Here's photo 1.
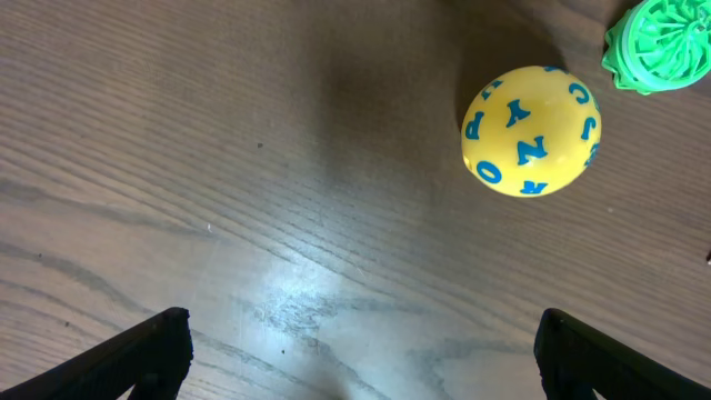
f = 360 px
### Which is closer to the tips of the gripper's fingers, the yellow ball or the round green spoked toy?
the yellow ball

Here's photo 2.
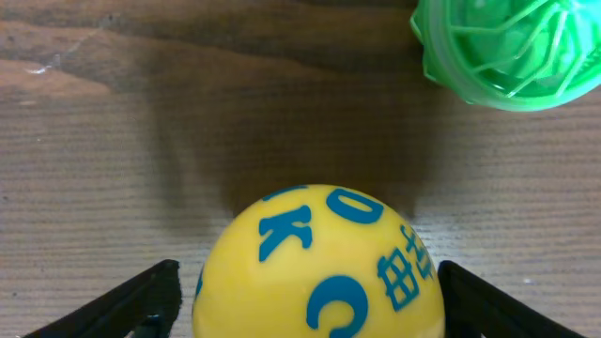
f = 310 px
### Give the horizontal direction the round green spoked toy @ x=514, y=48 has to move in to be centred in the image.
left

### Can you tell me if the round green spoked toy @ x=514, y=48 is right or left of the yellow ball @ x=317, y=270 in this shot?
right

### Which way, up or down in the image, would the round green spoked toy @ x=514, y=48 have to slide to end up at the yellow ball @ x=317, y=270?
down

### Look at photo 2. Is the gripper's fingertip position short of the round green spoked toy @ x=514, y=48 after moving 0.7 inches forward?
no

